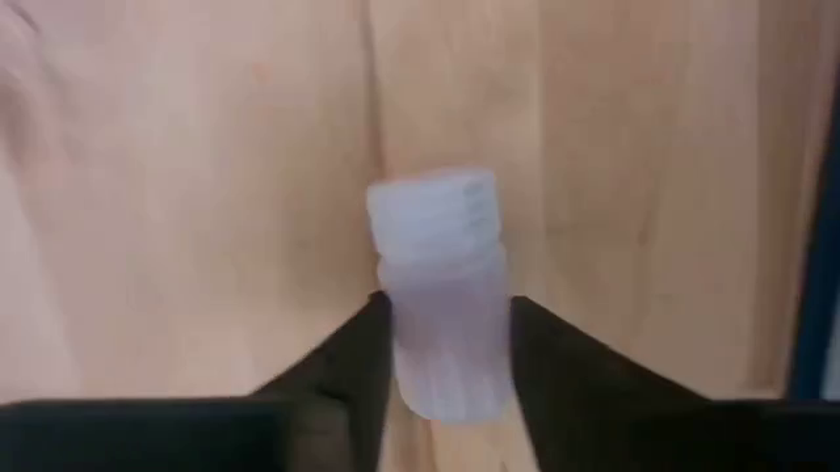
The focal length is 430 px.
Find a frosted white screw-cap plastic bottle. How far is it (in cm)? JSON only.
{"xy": [436, 224], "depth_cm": 10.2}
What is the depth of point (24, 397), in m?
0.118
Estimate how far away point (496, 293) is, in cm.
10.7
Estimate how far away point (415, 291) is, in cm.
10.4
